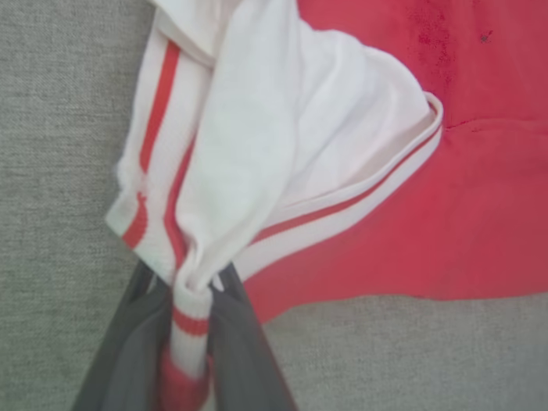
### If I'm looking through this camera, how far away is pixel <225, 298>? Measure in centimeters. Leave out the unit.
7.7

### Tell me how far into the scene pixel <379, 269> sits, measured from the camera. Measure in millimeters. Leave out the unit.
184

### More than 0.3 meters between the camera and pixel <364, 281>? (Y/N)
N.

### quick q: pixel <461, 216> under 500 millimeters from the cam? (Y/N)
Y.

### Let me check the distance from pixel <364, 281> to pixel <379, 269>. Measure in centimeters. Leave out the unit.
1.0

